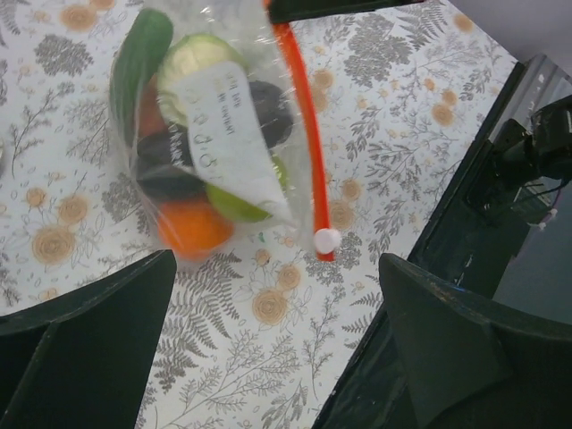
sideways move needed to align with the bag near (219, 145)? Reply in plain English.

The left/right displacement of the bag relative to the tool tip is 40 millimeters left.

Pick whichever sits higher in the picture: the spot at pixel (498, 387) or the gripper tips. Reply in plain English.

In the picture, the gripper tips appear higher than the spot at pixel (498, 387).

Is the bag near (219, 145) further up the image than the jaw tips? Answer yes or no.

Yes.

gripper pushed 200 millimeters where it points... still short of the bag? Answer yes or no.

No.

